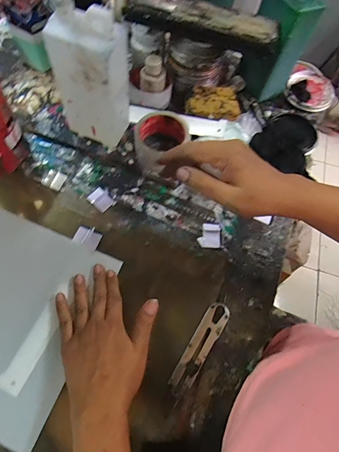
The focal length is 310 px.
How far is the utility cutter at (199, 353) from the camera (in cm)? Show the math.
Edges: (224, 304), (174, 391)
Real size across the line of sight: about 13.7 cm
Size in the image = sqrt((224 - 174)^2 + (391 - 304)^2) = 100 px
Depth = focal length * real size / size in the image = 310 * 13.7 / 100 = 42.5 cm
